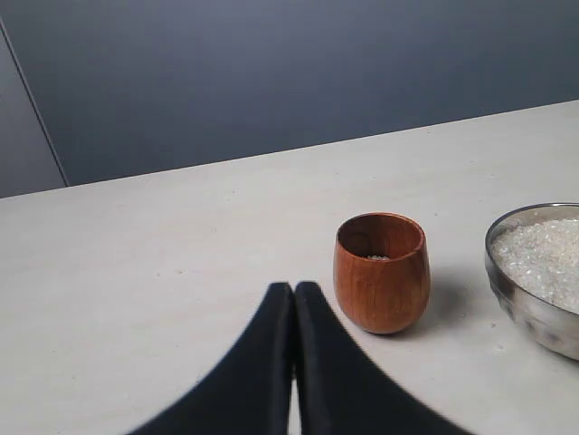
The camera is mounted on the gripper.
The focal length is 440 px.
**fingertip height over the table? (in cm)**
19.2

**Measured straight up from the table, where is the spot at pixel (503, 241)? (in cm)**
5.6

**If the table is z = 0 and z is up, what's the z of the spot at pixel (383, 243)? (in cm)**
5.0

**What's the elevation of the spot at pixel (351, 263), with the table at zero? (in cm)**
7.5

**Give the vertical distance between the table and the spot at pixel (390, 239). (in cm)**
5.6

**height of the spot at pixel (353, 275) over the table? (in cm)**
6.6

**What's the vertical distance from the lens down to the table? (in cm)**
27.7

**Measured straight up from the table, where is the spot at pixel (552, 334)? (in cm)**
4.3

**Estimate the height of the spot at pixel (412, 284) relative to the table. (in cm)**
5.7

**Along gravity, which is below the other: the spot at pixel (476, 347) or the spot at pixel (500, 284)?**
spot at pixel (476, 347)

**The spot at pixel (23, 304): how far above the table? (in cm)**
0.0

